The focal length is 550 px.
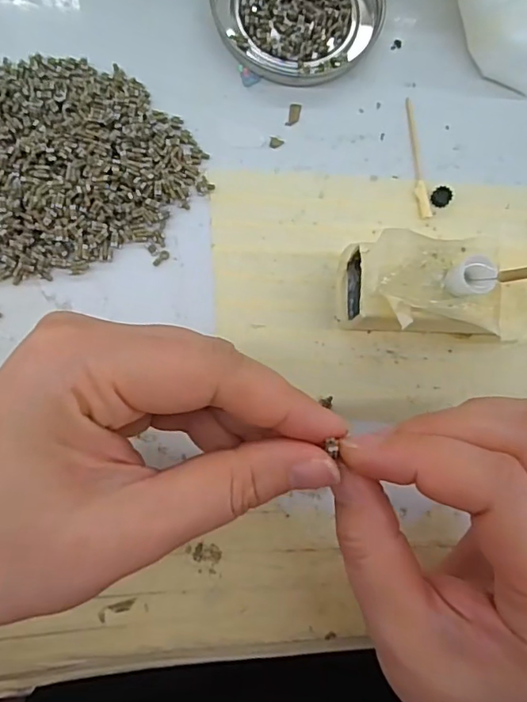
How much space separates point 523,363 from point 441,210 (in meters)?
0.08

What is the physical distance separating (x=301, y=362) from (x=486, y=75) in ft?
0.55

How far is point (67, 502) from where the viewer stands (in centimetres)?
13.7

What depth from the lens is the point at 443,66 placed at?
0.25 m

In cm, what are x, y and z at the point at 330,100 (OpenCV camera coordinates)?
(3.1, -11.7, 24.7)

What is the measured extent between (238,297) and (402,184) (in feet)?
0.30

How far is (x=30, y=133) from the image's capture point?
0.746 ft

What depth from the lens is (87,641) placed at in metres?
0.21

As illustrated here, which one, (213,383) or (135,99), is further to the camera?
(135,99)

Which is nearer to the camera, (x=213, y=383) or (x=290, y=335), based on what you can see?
(x=213, y=383)

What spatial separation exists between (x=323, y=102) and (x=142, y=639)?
9.40 inches

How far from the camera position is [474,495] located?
14.0 centimetres

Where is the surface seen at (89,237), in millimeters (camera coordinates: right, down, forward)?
(-72, -48, 226)

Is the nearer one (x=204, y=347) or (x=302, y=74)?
(x=204, y=347)

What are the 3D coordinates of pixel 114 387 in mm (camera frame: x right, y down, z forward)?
(-36, 9, 136)

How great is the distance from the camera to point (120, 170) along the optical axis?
22.5 cm

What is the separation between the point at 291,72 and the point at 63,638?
9.97 inches

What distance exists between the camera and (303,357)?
23.4 cm

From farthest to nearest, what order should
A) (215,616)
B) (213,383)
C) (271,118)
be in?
1. (271,118)
2. (215,616)
3. (213,383)

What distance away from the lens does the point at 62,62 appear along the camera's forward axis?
234 millimetres

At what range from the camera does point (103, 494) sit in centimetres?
14.2

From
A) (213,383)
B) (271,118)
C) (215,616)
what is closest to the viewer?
(213,383)

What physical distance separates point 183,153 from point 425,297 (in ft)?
0.40
